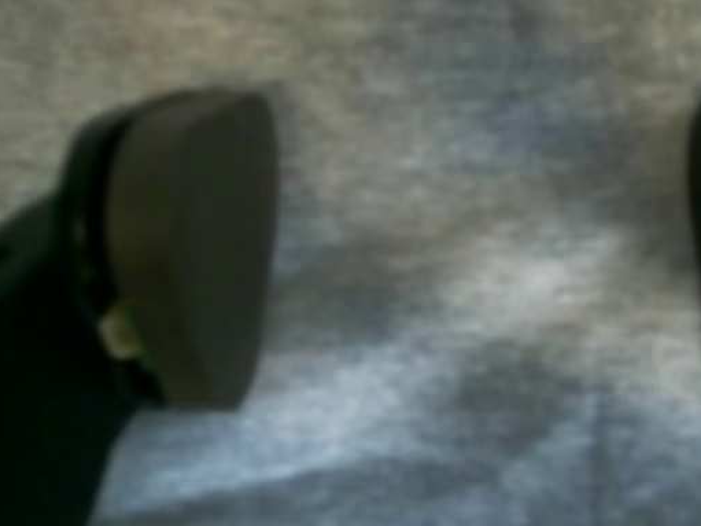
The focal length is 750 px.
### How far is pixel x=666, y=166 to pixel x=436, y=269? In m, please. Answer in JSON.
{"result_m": 0.03}

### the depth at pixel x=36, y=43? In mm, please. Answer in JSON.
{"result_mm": 123}

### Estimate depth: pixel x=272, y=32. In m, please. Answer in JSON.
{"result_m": 0.11}

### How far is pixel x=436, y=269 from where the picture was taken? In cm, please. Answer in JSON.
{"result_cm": 10}

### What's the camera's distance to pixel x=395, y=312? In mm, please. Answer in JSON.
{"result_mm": 107}

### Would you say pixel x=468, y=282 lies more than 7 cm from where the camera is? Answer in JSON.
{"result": true}

